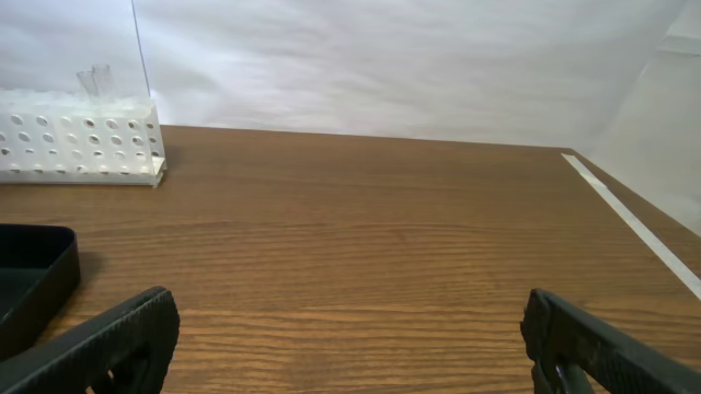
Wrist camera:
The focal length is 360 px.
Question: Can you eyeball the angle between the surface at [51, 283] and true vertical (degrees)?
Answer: 4

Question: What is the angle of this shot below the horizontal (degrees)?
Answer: 32

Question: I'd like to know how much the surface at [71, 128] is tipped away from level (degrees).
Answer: 89

